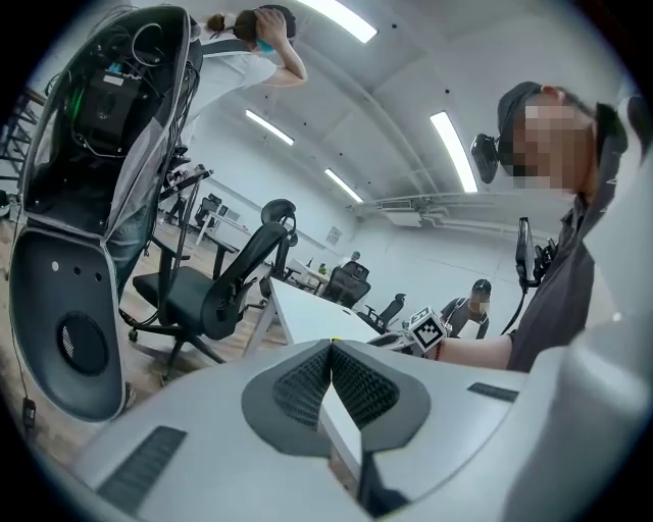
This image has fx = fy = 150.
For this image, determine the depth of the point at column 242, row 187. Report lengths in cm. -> 355.7
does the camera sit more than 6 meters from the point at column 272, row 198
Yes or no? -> no
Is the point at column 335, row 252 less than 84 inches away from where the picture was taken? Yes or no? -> no
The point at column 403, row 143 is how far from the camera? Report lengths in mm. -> 2155
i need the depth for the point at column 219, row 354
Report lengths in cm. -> 88.0
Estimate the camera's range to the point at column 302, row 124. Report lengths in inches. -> 111.0
